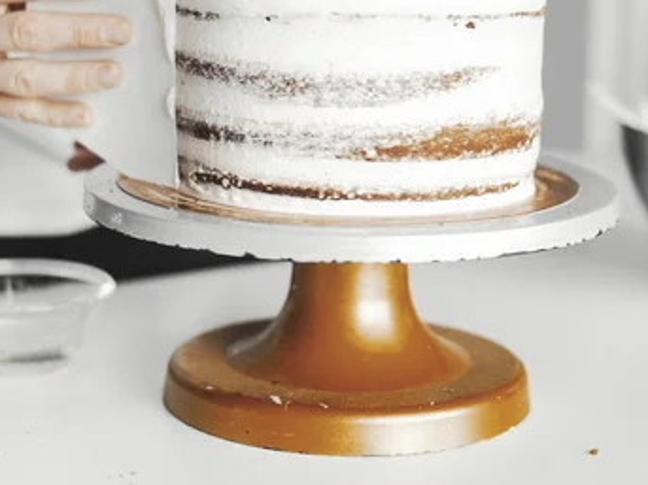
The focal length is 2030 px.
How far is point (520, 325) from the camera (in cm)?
135.2
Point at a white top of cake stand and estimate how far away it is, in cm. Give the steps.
Position in the image: (363, 236)
Edge pixels: (99, 221), (613, 225)
Size in pixels = √((613 - 99)² + (225 - 221)²) = 514 px
True size ≈ 27.3 cm
Depth = focal length × true size / size in pixels = 2030 × 27.3 / 514 = 107.8 cm
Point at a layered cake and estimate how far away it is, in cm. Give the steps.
Position in the image: (361, 87)
Edge pixels: (176, 91), (539, 83)
Size in pixels = √((539 - 176)² + (91 - 83)²) = 363 px
True size ≈ 20.3 cm
Depth = focal length × true size / size in pixels = 2030 × 20.3 / 363 = 113.5 cm
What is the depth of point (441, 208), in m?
1.142
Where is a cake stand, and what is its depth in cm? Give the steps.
Position in the image: (350, 319)
Edge pixels: (172, 357), (614, 221)
Size in pixels = √((614 - 172)² + (357 - 221)²) = 462 px
True size ≈ 26.2 cm
Depth = focal length × true size / size in pixels = 2030 × 26.2 / 462 = 115.1 cm
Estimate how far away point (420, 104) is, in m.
1.129
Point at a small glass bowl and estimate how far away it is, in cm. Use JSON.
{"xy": [17, 310], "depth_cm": 120.7}
